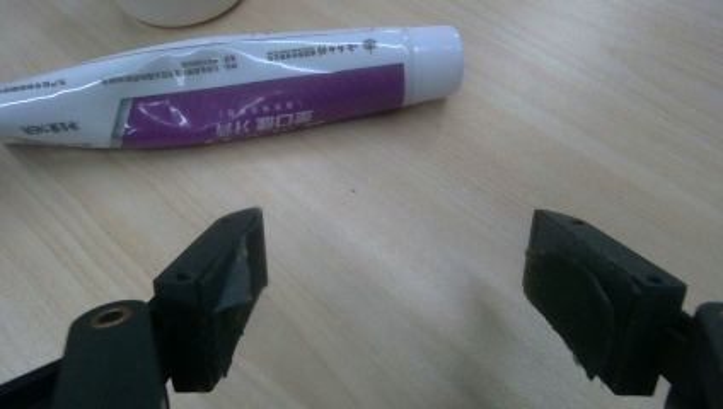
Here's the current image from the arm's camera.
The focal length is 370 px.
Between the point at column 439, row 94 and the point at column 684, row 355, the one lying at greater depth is the point at column 439, row 94.
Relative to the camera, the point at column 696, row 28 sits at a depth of 180 mm.
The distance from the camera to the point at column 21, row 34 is 186 mm.
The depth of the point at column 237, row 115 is 140 mm.
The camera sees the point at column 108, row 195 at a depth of 145 mm.
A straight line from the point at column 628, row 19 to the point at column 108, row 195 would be 252 mm long.
